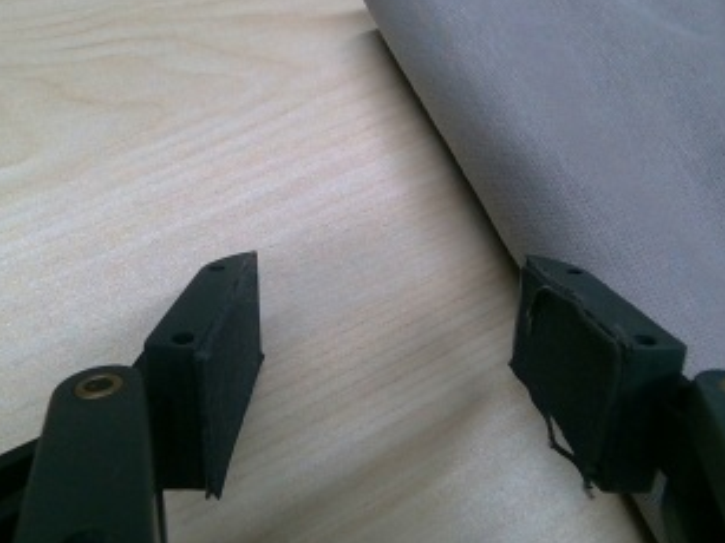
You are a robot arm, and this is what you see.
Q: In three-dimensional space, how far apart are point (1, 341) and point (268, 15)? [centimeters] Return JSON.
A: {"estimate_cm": 11.1}
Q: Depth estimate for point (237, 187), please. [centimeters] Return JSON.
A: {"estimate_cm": 12.3}
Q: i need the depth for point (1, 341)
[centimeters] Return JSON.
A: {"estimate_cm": 9.8}
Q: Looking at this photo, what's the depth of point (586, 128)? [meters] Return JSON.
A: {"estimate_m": 0.127}
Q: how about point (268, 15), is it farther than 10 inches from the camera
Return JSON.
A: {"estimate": false}
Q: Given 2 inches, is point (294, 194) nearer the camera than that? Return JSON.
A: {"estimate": false}
